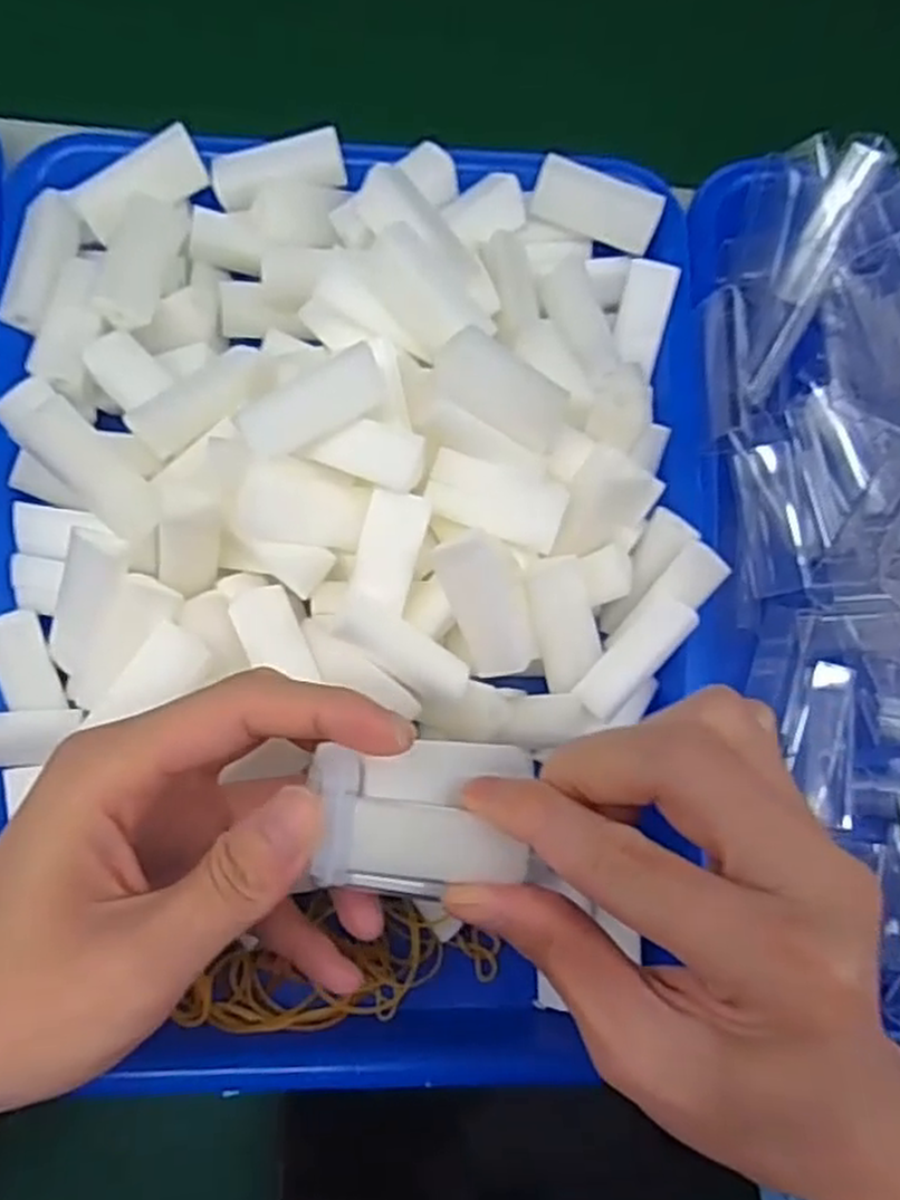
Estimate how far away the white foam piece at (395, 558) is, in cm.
27.4
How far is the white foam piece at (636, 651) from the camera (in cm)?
28.1
